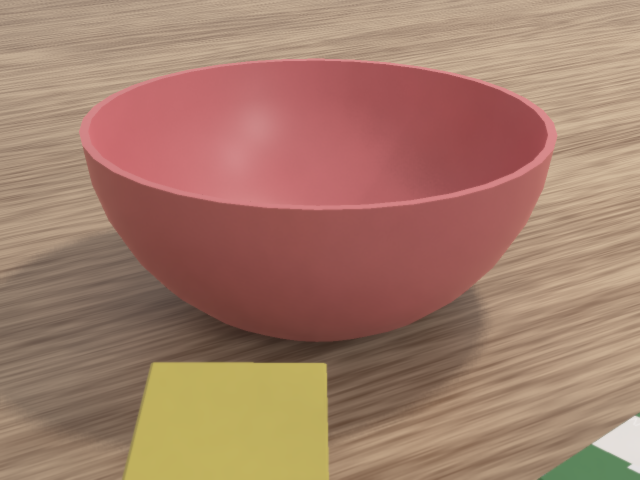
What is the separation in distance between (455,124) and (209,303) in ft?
0.452

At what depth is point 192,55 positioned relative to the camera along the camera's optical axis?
73.3 cm

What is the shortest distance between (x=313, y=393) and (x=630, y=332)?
0.162m

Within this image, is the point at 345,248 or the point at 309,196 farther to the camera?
the point at 309,196

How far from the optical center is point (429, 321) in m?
0.413

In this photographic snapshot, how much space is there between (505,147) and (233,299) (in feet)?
0.427

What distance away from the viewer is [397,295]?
1.175 ft

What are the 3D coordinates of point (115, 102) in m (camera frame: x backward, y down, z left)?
(-0.426, -0.049, 0.073)

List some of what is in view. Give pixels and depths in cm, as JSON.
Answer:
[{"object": "bowl", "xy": [317, 161], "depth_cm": 47.8}]

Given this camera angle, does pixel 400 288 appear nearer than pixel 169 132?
Yes

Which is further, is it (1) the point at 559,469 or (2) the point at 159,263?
(2) the point at 159,263

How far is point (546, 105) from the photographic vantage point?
64.4 centimetres

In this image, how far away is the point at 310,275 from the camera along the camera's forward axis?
1.132 feet

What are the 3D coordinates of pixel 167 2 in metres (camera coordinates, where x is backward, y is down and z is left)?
(-0.868, -0.173, 0.111)

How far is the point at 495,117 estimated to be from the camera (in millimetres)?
442

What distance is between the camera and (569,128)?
609 mm

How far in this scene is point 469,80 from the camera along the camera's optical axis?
0.451 meters

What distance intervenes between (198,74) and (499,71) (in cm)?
29.2
